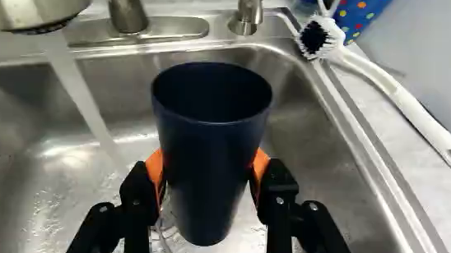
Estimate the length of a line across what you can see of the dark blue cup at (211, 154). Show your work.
Actual span ≈ 17.5 cm
Endpoints: (211, 62), (211, 244)
Span in pixels = 244 - 62 = 182 px
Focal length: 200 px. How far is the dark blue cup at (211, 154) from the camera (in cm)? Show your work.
Distance from the camera = focal length * actual span / span in pixels = 200 * 17.5 / 182 = 19.2 cm
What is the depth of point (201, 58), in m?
0.337
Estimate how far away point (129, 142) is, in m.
0.424
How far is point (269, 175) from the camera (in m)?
0.137
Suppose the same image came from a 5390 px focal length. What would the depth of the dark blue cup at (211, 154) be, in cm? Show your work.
Distance from the camera = focal length * actual span / span in pixels = 5390 * 17.5 / 182 = 518.3 cm
